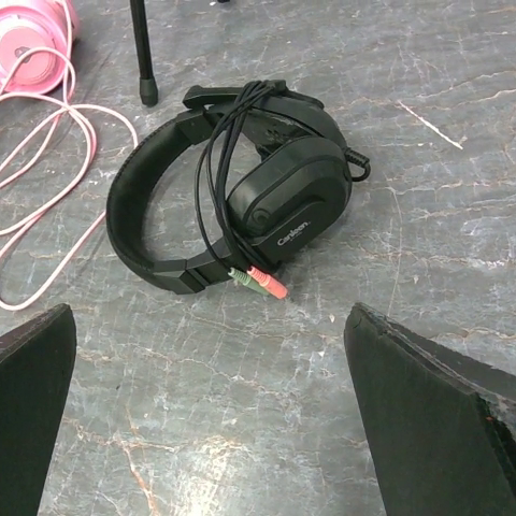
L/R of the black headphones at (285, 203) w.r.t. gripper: right
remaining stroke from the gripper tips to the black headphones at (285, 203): 11.4cm
